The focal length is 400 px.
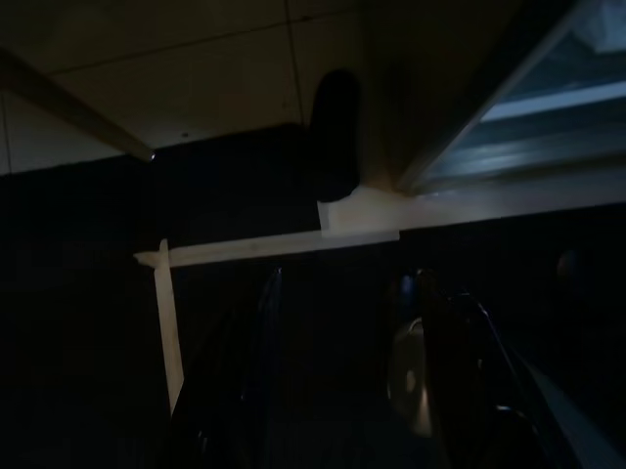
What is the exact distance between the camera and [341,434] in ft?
1.833

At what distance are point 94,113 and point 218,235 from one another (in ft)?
0.736

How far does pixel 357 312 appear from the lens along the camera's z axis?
1.852 feet

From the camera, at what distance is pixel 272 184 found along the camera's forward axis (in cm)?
59.1

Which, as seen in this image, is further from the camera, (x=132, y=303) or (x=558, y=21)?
(x=132, y=303)

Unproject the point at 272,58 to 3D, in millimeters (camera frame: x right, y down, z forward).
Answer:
(-66, -268, 603)

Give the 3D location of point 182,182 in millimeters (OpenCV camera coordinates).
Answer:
(-203, -78, 602)

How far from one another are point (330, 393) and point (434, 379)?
1.675 ft

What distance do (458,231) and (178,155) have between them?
0.428 m

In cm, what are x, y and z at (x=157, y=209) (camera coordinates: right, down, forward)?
(-24.0, -3.7, 60.3)

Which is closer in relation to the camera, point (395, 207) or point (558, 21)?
point (558, 21)

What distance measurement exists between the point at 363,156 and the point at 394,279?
184 mm

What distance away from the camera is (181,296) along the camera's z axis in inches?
23.35

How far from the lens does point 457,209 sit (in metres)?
0.560

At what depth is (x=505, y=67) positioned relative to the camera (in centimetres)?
20.8

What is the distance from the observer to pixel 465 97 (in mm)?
255

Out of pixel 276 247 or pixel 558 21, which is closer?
pixel 558 21

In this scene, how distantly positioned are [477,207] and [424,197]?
74 millimetres

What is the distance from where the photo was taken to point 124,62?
0.619 metres

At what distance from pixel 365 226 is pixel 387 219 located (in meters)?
0.034

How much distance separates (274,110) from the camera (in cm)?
59.9
